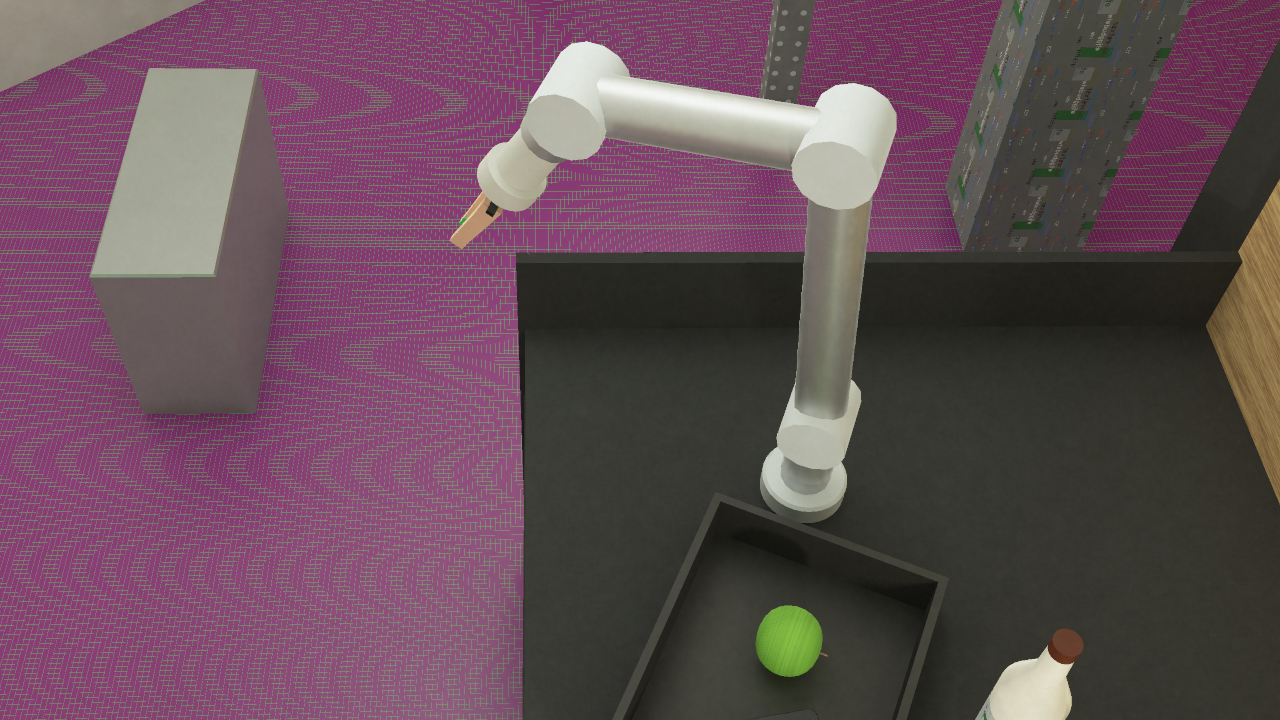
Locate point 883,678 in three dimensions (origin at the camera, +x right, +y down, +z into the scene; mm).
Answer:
(291, 380, 1588)

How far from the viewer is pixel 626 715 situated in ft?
4.861

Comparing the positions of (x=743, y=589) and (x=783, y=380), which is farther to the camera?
(x=783, y=380)

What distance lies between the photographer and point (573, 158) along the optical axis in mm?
1396

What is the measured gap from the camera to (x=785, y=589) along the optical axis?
5.439 ft

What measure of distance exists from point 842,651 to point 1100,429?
1.725 ft

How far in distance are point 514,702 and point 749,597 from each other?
71.7 cm

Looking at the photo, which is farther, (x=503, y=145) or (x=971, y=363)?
(x=971, y=363)

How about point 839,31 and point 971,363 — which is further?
point 839,31

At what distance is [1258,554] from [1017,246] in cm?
128.7

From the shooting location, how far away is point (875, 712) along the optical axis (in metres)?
1.561

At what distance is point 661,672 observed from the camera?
157.9 cm

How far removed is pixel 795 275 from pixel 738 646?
531 mm

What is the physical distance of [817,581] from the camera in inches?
65.64

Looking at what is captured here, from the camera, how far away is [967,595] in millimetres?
1669

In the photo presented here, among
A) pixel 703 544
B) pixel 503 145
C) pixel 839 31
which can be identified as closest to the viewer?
pixel 503 145

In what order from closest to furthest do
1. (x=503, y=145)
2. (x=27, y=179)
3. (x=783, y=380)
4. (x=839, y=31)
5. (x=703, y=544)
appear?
(x=503, y=145) < (x=703, y=544) < (x=783, y=380) < (x=27, y=179) < (x=839, y=31)

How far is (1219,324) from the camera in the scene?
1936 mm

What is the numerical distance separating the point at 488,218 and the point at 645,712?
599 mm

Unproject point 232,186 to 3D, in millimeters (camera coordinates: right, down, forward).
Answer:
(-732, -312, 2389)

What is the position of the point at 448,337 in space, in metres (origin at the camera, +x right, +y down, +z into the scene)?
(-0.389, -0.046, 2.701)

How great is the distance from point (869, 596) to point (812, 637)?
15.1cm

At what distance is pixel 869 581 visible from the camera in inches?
64.95
